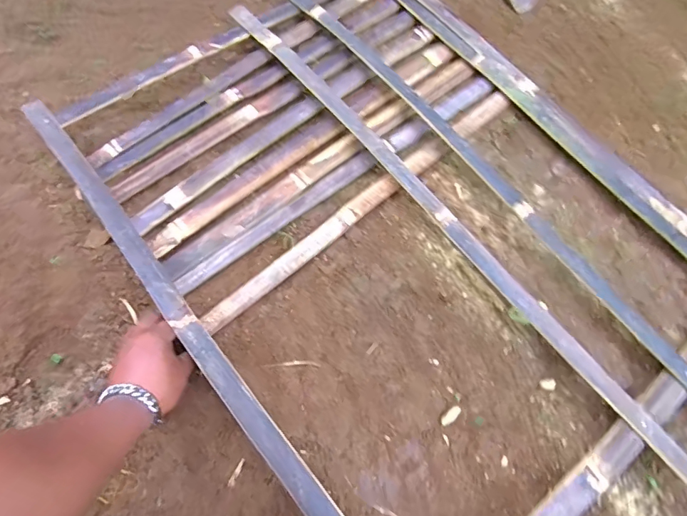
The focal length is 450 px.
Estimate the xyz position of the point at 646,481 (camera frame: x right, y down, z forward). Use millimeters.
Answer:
(369, 272, 552)

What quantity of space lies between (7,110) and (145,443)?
1.868 feet

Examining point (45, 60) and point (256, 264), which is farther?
point (45, 60)

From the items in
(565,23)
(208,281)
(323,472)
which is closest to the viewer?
(323,472)

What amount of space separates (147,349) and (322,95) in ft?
1.396

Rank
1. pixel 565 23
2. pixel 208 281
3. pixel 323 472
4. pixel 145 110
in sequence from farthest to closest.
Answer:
pixel 565 23 > pixel 145 110 > pixel 208 281 > pixel 323 472

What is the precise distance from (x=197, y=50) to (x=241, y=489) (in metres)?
0.631

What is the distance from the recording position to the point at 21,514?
28.7 centimetres

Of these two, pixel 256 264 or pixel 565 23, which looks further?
pixel 565 23

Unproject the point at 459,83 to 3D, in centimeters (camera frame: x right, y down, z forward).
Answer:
(19.0, -28.7, 74.3)

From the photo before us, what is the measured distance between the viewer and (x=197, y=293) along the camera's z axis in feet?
2.035

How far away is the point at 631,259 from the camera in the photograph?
65.0 centimetres

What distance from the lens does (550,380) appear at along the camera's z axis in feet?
1.917

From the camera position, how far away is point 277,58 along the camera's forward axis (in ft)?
2.322

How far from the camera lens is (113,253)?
0.639 m

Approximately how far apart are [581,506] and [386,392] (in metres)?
0.245

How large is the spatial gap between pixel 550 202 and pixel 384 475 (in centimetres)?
45.2

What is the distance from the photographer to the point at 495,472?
0.553 m

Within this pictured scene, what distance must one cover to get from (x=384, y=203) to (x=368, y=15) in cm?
36.4

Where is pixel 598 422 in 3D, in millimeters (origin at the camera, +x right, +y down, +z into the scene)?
(319, 206, 567)

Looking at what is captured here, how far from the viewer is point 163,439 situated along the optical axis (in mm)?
550

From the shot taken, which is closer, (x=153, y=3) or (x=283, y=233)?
(x=283, y=233)

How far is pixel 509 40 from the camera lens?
2.570ft
